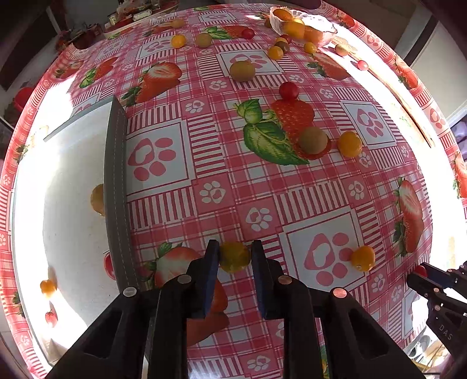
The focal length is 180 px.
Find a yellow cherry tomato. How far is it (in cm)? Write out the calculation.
Position in the image: (234, 256)
Opposite edges: (235, 241), (235, 273)
Apparent size = 273 - 241 = 32 px
Real size ≈ 2.2 cm
Distance from the camera = focal length × real size / apparent size = 180 × 2.2 / 32 = 12.4 cm
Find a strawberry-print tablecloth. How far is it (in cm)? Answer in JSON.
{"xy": [204, 163], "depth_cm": 14.5}
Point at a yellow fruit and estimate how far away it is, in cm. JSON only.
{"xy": [97, 200], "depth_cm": 11.0}
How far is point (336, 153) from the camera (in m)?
0.151
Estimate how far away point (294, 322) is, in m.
0.051
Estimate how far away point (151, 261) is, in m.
0.125
